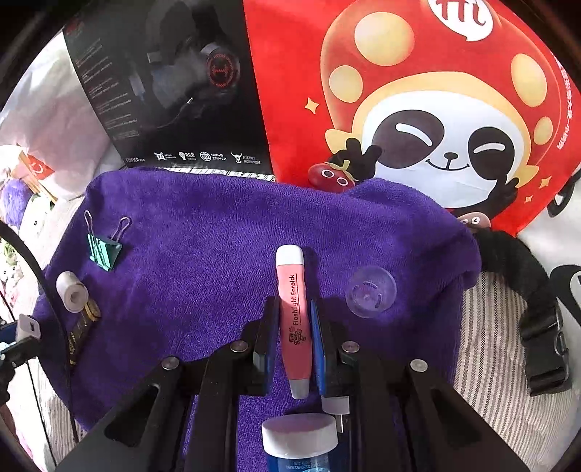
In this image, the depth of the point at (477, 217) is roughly 4.9 in.
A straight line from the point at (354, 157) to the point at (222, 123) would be 4.1 in long.
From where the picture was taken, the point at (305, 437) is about 2.6 in away.
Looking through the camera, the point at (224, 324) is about 4.9 in away.
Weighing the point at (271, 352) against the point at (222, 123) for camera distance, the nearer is the point at (271, 352).
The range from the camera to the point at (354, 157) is 4.8 in.
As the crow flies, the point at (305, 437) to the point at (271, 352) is 1.7 in.
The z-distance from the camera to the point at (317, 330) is 3.6 in.
